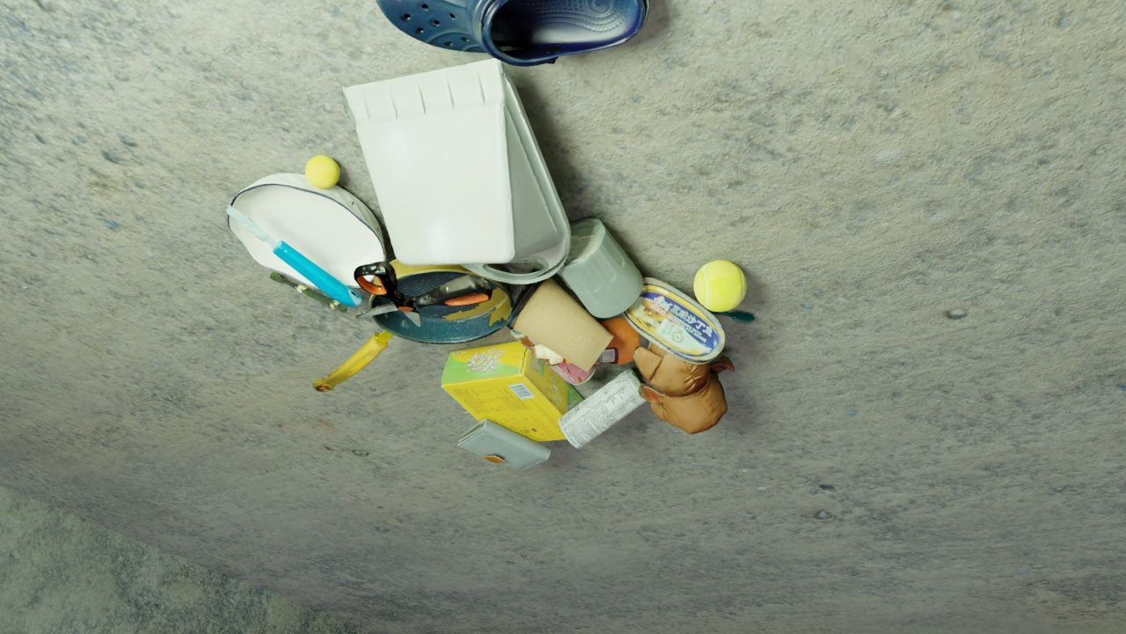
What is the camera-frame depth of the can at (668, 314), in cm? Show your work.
Opposite edges: (635, 301), (720, 353)
Actual span across the view ~ 13.1 cm
Span in pixels = sqrt((720 - 635)**2 + (353 - 301)**2) = 100 px
Focal length ~ 810 px
Distance from the camera = focal length * actual span / span in pixels = 810 * 13.1 / 100 = 106.1 cm
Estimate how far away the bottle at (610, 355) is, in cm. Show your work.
Opposite edges: (549, 362), (633, 359)
Actual span across the view ~ 11.9 cm
Span in pixels = sqrt((633 - 549)**2 + (362 - 359)**2) = 84 px
Distance from the camera = focal length * actual span / span in pixels = 810 * 11.9 / 84 = 114.8 cm
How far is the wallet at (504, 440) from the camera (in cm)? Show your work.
Opposite edges: (468, 431), (539, 463)
Actual span across the view ~ 13.3 cm
Span in pixels = sqrt((539 - 468)**2 + (463 - 431)**2) = 78 px
Distance from the camera = focal length * actual span / span in pixels = 810 * 13.3 / 78 = 138.1 cm
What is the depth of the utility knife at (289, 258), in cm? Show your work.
Opposite edges: (226, 212), (358, 305)
Actual span across the view ~ 21.3 cm
Span in pixels = sqrt((358 - 226)**2 + (305 - 212)**2) = 161 px
Distance from the camera = focal length * actual span / span in pixels = 810 * 21.3 / 161 = 107.2 cm
